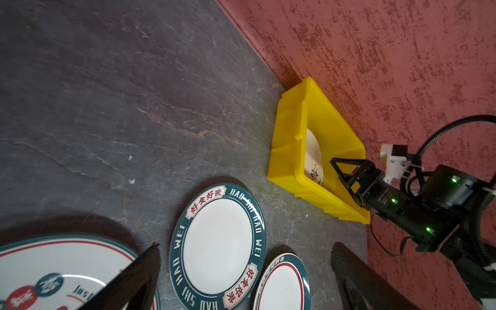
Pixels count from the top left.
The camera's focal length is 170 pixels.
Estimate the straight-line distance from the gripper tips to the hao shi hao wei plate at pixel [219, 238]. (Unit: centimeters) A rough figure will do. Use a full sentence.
Distance from the claw tips to the hao shi hao wei plate at pixel [219, 238] is estimated at 21 cm.

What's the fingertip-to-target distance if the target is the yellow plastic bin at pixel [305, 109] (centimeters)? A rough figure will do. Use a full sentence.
Measured from the fingertips, the yellow plastic bin is 33 cm away.

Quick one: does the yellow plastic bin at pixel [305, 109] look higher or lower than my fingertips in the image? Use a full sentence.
In the image, the yellow plastic bin at pixel [305, 109] appears higher than the fingertips.

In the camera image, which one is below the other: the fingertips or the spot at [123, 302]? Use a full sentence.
In the camera image, the spot at [123, 302] is below the fingertips.

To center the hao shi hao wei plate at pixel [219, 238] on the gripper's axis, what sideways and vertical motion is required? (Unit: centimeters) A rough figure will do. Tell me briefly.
It's 4 cm left and 16 cm down.

